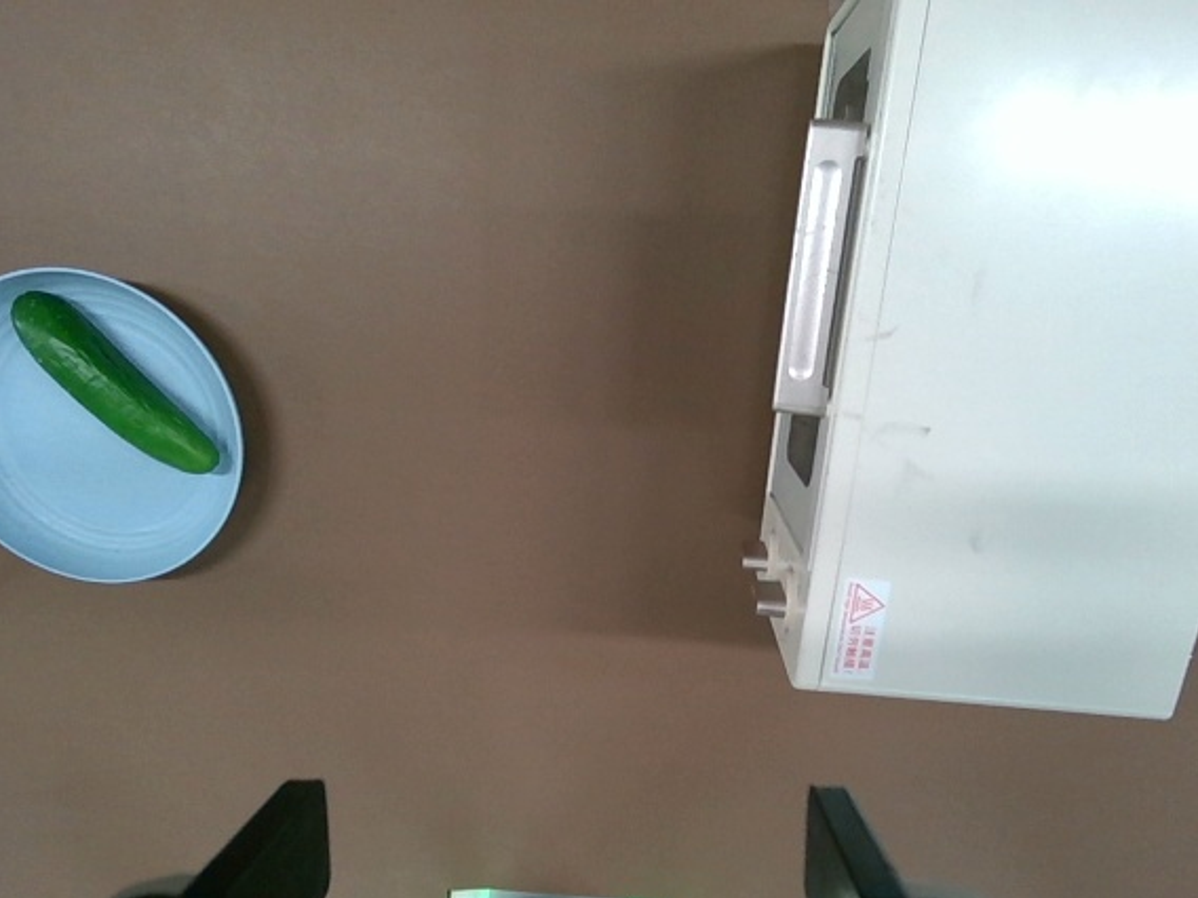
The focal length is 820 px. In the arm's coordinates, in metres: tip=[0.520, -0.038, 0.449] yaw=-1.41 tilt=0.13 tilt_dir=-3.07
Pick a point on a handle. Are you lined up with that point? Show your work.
Handle: pixel (815, 262)
Spot straight below the gripper: (629, 421)
Gap right in the picture ≈ 0.092 m
Gap up in the picture ≈ 0.103 m
Picture right, in the arm's axes = (cos(yaw), sin(yaw)) = (cos(-1.41), sin(-1.41)) = (0.160, -0.987)
Picture up, in the arm's axes = (-sin(yaw), cos(yaw)) = (0.987, 0.160)
Move = gap right × picture right + gap up × picture up = 0.092 × (0.160, -0.987) + 0.103 × (0.987, 0.160) = (0.116, -0.074) m
New position = tip + move = (0.520, -0.038) + (0.116, -0.074) = (0.636, -0.112) m
Distance to move = √(0.116² + (-0.074)²) = 0.138 m
Lined up (within 0.02 m)? 0.138 ≥ 0.02, so no
